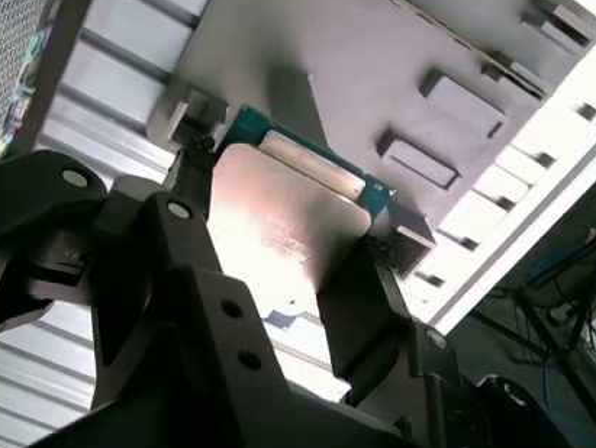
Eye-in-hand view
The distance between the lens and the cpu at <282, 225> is 15 centimeters.
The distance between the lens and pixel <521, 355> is 165 centimeters.
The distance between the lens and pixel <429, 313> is 49 centimeters.
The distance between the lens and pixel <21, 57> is 30 centimeters.
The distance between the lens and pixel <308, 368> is 51 centimeters.
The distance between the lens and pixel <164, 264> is 9 centimeters.
